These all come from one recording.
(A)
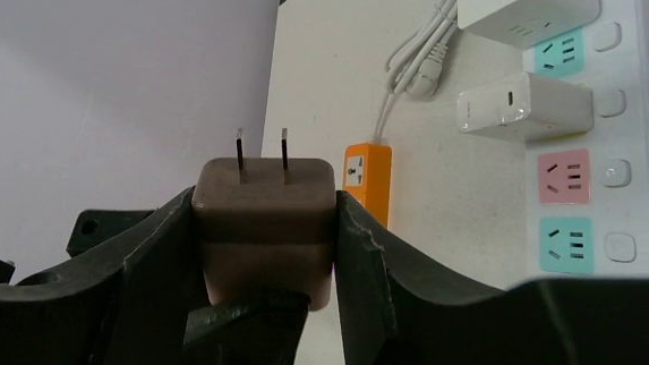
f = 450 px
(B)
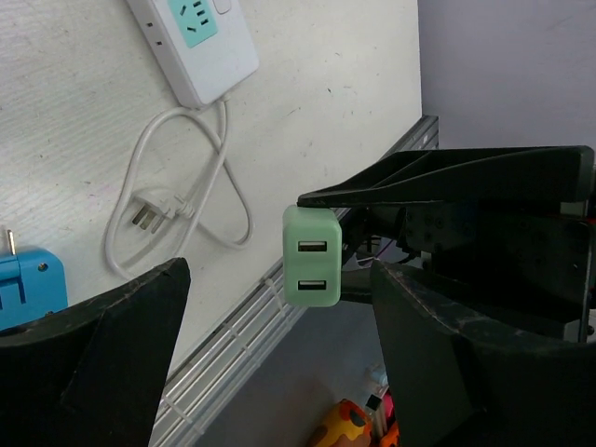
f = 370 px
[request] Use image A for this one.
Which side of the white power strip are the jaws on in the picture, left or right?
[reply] Left.
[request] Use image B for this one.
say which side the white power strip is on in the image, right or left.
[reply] Left.
